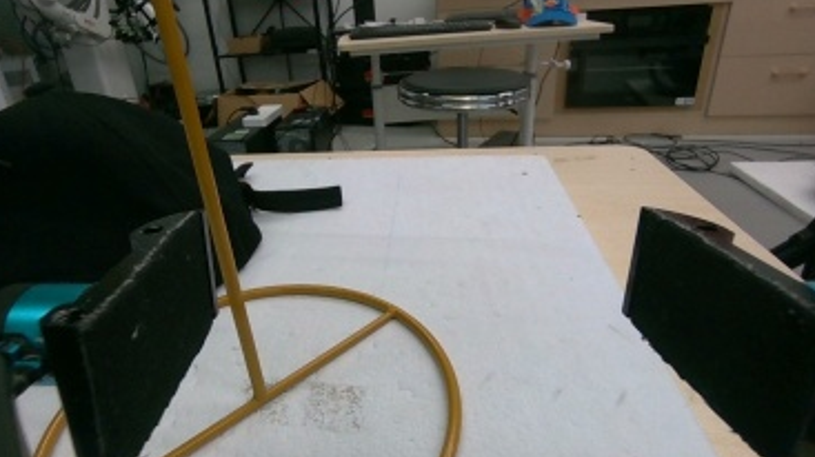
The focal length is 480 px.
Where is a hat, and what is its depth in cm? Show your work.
Pixel: (549, 9)
Opposite edges: (525, 6), (569, 6)
Size in the image = 569 - 525 = 44 px
Real size ≈ 12.7 cm
Depth = focal length · real size / size in the image = 480 · 12.7 / 44 = 138.5 cm
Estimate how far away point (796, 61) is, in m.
2.115
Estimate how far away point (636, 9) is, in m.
2.191
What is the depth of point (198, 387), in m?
0.202
